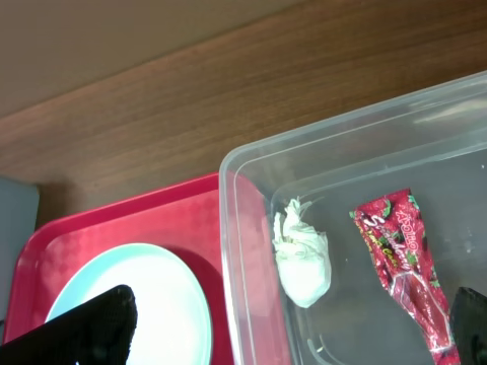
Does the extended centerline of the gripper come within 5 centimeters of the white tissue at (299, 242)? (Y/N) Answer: N
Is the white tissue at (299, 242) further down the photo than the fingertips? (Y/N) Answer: N
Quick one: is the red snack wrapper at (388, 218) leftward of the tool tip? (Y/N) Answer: N
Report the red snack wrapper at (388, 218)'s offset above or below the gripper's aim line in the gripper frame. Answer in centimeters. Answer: down by 7.4
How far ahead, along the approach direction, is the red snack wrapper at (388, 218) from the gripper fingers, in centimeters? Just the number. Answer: 17.2
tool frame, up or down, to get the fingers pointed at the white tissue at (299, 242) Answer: down
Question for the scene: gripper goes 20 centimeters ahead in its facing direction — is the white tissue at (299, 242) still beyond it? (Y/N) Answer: N
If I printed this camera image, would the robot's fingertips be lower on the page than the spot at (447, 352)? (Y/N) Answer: N
